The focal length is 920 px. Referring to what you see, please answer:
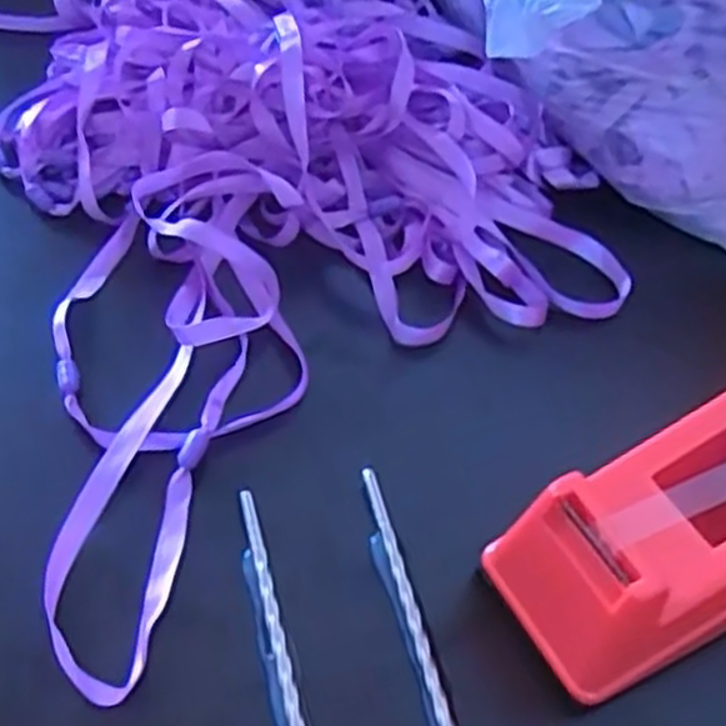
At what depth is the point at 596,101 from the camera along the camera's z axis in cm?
46.3

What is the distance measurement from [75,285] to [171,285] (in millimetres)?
44

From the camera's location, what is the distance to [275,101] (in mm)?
460

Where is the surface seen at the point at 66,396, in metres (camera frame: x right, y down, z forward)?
(-0.122, 0.014, 0.368)

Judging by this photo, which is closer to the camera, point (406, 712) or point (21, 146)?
point (406, 712)

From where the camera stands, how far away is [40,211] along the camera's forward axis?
0.440 metres

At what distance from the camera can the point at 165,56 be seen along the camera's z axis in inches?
17.97

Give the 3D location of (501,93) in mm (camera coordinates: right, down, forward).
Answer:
(71, -143, 489)

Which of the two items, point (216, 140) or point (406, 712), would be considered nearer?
point (406, 712)

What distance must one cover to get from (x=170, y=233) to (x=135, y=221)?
3.7 cm

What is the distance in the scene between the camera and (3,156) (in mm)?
458

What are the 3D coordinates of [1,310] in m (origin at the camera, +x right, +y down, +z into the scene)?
(-0.164, -0.024, 0.400)

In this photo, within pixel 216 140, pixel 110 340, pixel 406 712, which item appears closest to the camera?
pixel 406 712

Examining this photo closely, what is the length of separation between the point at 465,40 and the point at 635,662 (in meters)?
0.341

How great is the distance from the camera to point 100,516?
33.8 cm

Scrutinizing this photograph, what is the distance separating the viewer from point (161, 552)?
33.5 cm

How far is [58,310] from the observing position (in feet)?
1.311

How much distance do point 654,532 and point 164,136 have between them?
281 millimetres

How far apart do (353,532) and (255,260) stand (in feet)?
0.447

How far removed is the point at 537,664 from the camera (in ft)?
1.098

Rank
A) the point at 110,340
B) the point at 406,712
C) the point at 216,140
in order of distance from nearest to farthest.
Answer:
the point at 406,712
the point at 110,340
the point at 216,140

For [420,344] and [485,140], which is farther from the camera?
[485,140]
